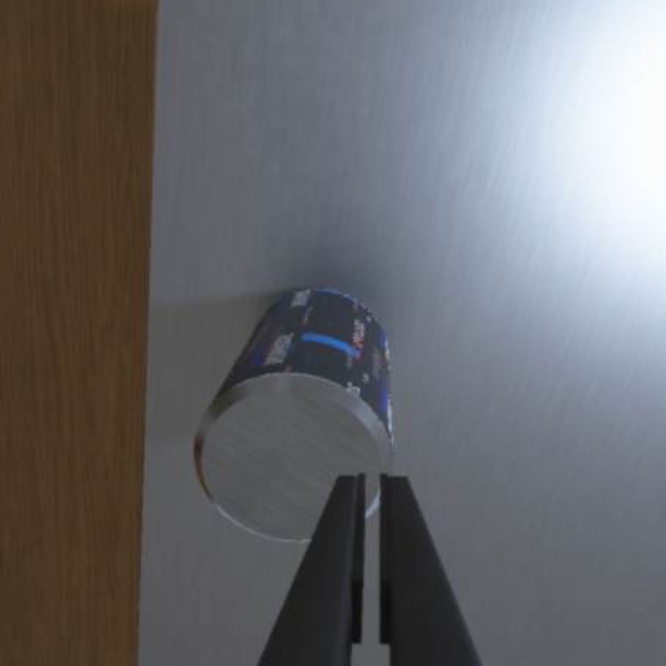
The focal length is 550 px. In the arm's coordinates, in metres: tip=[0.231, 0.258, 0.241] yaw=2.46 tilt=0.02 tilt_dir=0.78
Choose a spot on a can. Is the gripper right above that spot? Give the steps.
Can: pixel (298, 415)
Going straight down, the gripper lands at: (375, 291)
Offset right in the image ≈ -0.026 m
Offset up in the image ≈ -0.012 m
Image right, in the arm's axes = (cos(yaw), sin(yaw)) = (cos(2.46), sin(2.46)) = (-0.777, 0.630)
Image up, in the arm's axes = (-sin(yaw), cos(yaw)) = (-0.630, -0.777)
Move = offset right * image right + offset up * image up = -0.026 * (-0.777, 0.630) + (-0.012) * (-0.630, -0.777) = (0.028, -0.007) m
Target = tip + move = (0.231, 0.258) + (0.028, -0.007) = (0.259, 0.251) m
Length of the move = sqrt(0.028^2 + (-0.007)^2) = 0.029 m
Lined up (within 0.02 m)? 0.029 >= 0.02, so no
